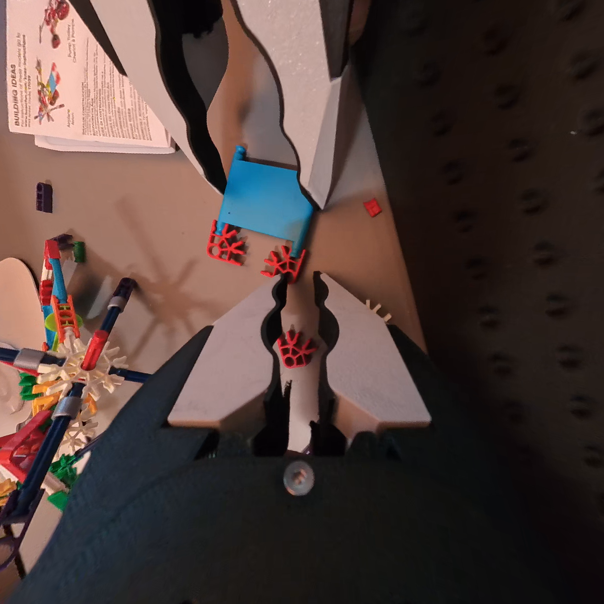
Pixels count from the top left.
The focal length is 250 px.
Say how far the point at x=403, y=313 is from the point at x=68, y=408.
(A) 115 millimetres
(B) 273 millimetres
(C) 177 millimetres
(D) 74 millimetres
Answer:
C
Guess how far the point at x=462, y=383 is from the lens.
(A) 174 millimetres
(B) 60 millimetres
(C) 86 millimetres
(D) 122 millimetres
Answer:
D
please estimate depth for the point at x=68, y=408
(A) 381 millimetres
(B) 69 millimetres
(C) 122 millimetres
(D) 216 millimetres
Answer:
C
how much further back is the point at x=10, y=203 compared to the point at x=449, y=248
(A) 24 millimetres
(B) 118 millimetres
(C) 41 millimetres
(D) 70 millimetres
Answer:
B
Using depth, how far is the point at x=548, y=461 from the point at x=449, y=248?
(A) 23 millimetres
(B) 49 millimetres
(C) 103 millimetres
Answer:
C
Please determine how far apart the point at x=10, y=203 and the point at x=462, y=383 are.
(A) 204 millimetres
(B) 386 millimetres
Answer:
B
